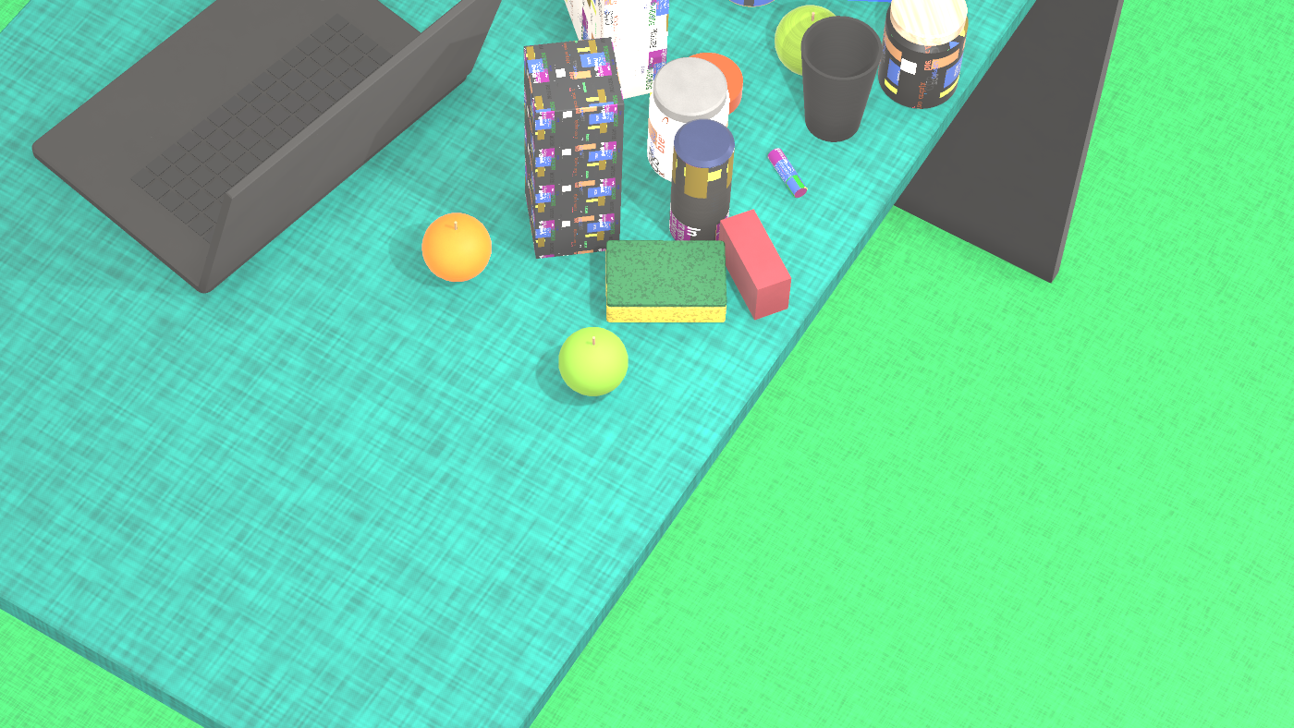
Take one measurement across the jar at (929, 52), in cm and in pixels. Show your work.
Real size ≈ 7.2 cm
Edge pixels: (882, 46), (961, 57)
Size in pixels = √((961 - 882)² + (57 - 46)²) = 80 px
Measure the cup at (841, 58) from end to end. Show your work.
Real size ≈ 11.5 cm
Edge pixels: (839, 15), (846, 138)
Size in pixels = √((846 - 839)² + (138 - 15)²) = 123 px
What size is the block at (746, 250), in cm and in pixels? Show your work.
Real size ≈ 9.4 cm
Edge pixels: (729, 217), (779, 311)
Size in pixels = √((779 - 729)² + (311 - 217)²) = 106 px
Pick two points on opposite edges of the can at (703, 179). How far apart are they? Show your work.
Real size ≈ 5.2 cm
Edge pixels: (672, 178), (731, 181)
Size in pixels = √((731 - 672)² + (181 - 178)²) = 59 px
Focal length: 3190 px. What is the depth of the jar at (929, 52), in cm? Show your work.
Distance = focal length · real size / size in pixels = 3190 · 7.2 / 80 = 287.1 cm
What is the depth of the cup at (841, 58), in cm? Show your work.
Distance = focal length · real size / size in pixels = 3190 · 11.5 / 123 = 298.3 cm
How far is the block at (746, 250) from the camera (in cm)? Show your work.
Distance = focal length · real size / size in pixels = 3190 · 9.4 / 106 = 282.9 cm
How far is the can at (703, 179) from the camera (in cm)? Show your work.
Distance = focal length · real size / size in pixels = 3190 · 5.2 / 59 = 281.2 cm
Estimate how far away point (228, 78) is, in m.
2.946
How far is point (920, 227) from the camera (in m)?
3.880
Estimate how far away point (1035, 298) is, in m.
3.828
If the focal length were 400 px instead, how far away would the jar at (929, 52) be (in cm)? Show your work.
Distance = focal length · real size / size in pixels = 400 · 7.2 / 80 = 36.0 cm
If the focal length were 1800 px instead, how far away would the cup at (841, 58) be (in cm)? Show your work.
Distance = focal length · real size / size in pixels = 1800 · 11.5 / 123 = 168.3 cm
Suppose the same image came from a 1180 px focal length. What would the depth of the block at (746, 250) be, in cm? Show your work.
Distance = focal length · real size / size in pixels = 1180 · 9.4 / 106 = 104.6 cm
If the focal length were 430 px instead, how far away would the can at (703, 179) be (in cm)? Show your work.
Distance = focal length · real size / size in pixels = 430 · 5.2 / 59 = 37.9 cm
